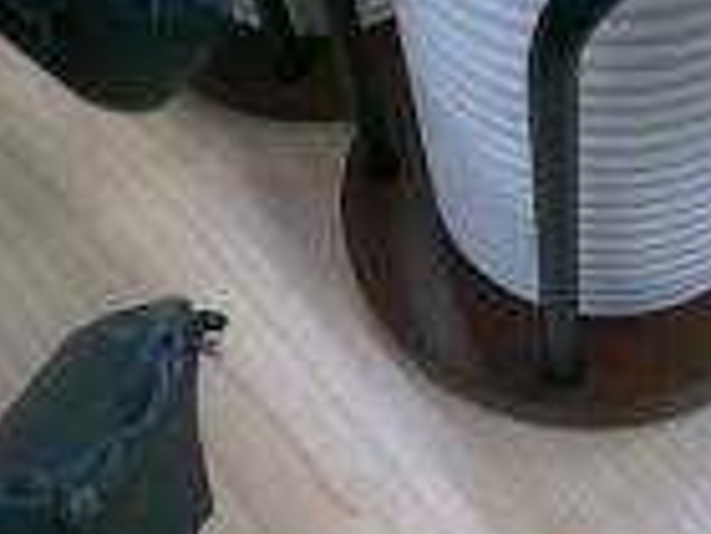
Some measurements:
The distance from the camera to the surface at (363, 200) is 246 mm.
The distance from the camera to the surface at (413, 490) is 221 mm.
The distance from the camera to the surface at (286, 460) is 230 mm.
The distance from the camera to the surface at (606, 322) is 219 mm.
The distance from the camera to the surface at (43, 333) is 257 mm.
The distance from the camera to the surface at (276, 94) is 265 mm.
